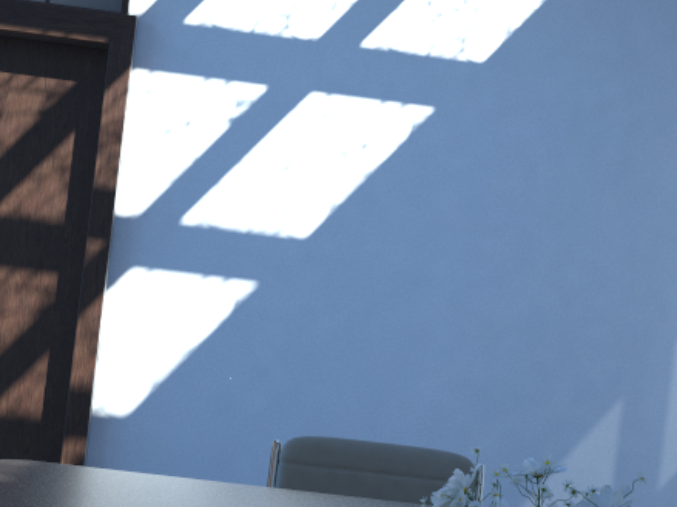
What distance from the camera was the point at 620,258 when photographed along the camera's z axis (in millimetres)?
6056

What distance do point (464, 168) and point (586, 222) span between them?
23.3 inches

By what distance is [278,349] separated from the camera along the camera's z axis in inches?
234

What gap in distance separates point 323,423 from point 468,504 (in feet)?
16.3

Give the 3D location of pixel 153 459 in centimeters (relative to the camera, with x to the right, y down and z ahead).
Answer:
(-80, 90, 590)

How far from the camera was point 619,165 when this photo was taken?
6078mm

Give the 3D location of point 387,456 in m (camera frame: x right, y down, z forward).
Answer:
(0.13, 0.53, 3.50)

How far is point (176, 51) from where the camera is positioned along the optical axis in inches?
236

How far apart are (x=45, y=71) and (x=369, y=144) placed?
1442mm

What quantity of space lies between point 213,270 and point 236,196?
337 millimetres

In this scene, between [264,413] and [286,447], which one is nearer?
[286,447]

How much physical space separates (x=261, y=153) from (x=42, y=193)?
97cm

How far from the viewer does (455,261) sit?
237 inches

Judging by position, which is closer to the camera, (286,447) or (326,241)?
(286,447)

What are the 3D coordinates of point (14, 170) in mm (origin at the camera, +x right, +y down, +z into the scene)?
(-1407, -359, 5986)

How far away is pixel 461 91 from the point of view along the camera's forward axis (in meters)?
6.06

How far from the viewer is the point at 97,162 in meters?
5.86

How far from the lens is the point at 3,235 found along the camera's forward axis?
5970 mm

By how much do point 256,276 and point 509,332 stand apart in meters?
1.14

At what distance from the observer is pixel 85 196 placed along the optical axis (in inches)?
236

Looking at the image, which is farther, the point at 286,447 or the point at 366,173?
the point at 366,173
